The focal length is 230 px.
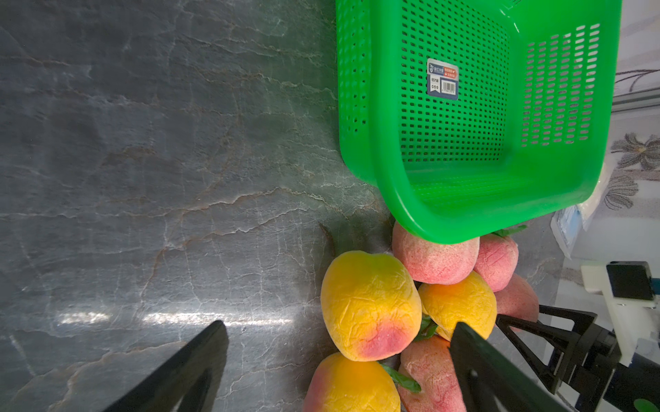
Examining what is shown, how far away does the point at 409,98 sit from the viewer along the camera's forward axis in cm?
23.4

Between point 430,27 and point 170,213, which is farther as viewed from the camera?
point 430,27

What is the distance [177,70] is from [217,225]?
3.66 inches

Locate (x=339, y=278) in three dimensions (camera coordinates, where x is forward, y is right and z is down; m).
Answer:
(0.169, 0.004, 0.051)

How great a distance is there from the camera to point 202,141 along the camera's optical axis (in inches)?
5.89

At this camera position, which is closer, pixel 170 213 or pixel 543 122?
pixel 170 213

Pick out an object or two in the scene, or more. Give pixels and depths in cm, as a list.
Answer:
- blushed yellow peach (372, 303): 15.5 cm

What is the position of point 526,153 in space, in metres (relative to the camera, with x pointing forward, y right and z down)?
(0.344, 0.287, -0.071)

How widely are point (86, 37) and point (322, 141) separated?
5.68 inches

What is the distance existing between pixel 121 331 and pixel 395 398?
19.1cm

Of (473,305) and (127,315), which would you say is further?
(473,305)

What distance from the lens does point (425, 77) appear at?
24.4 cm

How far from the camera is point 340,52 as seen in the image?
7.10 inches

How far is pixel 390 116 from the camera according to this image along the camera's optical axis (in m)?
0.107

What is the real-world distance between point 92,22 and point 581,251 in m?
0.888

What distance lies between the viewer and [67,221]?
0.399ft

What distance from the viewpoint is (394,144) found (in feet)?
0.357

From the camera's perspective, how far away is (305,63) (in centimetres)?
18.0
